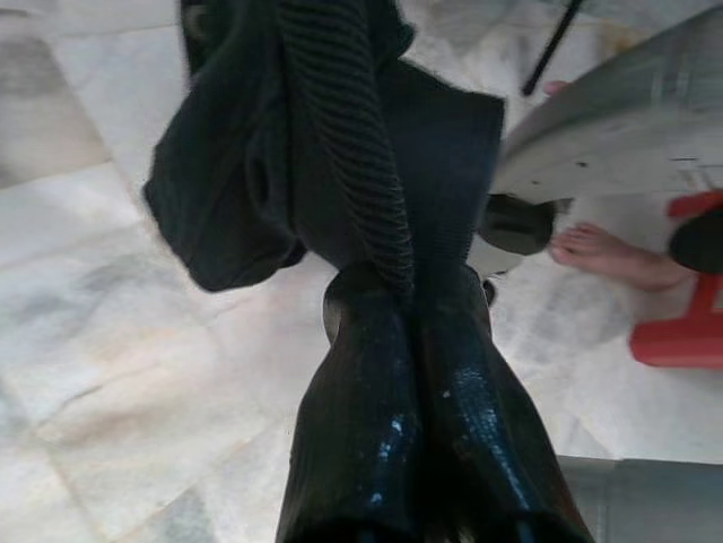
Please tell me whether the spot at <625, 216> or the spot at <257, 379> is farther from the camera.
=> spot at <625, 216>
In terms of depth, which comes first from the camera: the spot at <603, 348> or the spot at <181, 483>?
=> spot at <181, 483>
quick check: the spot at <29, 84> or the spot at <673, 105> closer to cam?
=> spot at <673, 105>
